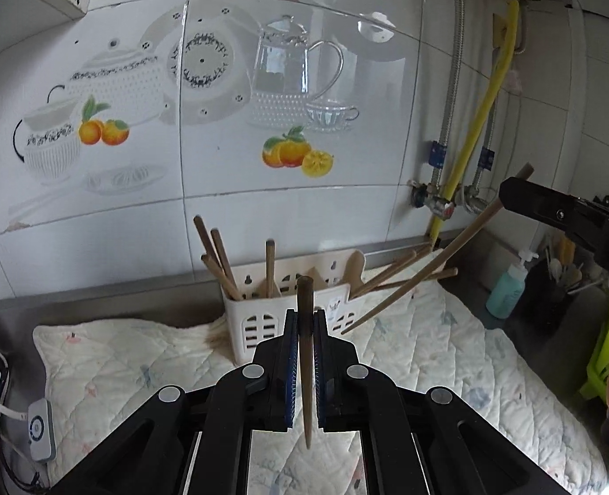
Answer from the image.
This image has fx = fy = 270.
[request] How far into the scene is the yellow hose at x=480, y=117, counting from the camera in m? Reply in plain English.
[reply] Depth: 0.348 meters.
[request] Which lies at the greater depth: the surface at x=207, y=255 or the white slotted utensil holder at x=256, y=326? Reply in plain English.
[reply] That's the white slotted utensil holder at x=256, y=326.
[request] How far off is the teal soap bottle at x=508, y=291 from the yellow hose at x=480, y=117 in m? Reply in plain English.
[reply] Just about 0.352 meters.
